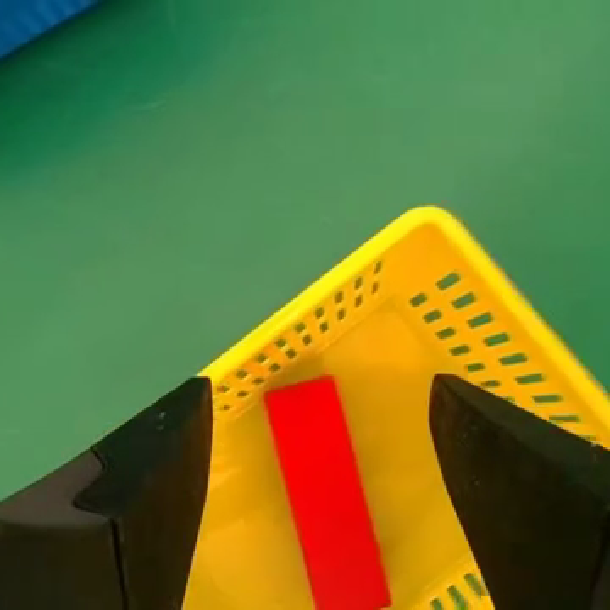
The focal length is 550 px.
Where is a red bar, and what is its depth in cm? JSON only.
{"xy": [319, 490], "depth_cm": 17.0}
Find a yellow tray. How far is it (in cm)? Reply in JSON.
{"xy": [487, 339], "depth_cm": 16.2}
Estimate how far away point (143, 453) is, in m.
0.07
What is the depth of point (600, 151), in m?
0.20
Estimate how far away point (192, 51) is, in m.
0.21
